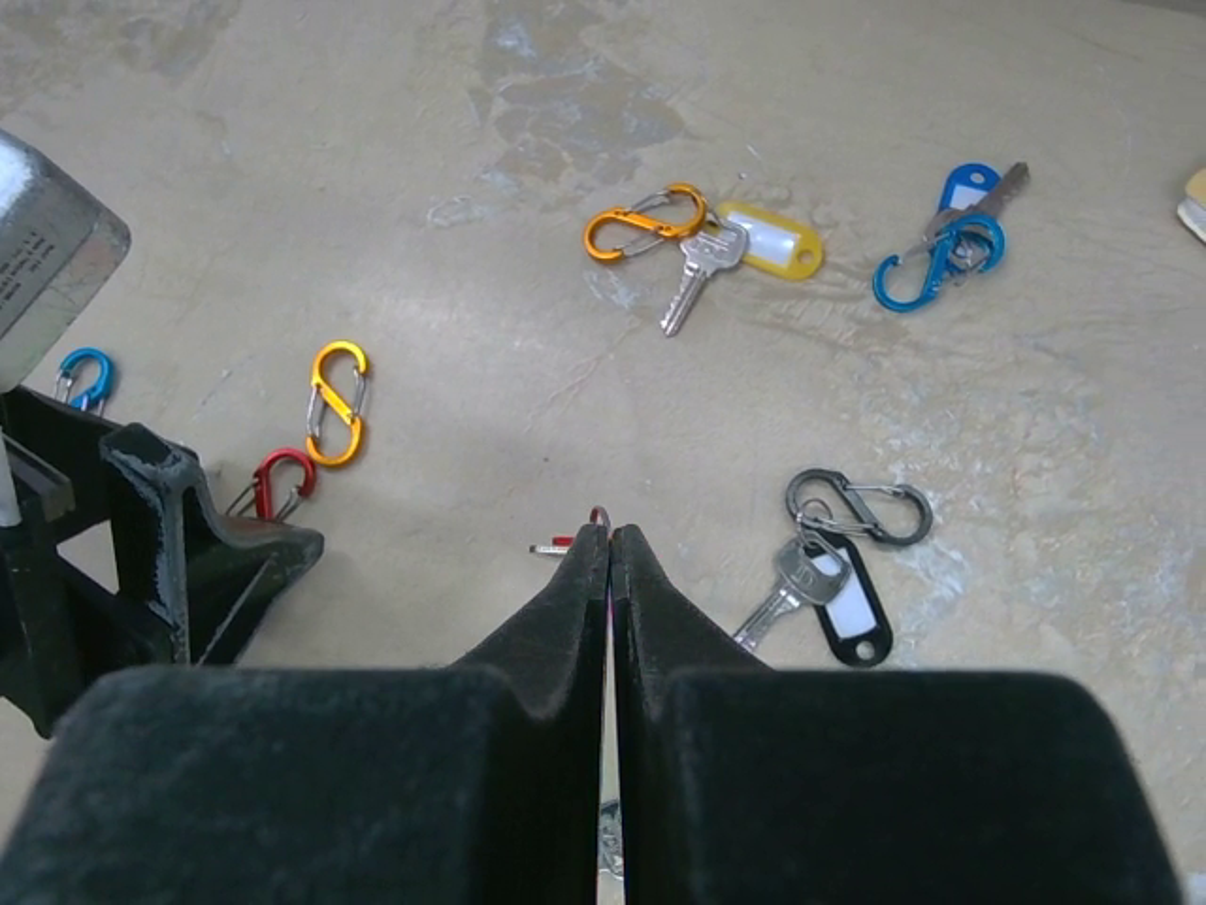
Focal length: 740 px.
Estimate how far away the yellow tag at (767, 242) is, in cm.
29.9
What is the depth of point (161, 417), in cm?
30.3
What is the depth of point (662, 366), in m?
0.288
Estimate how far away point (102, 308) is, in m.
0.318
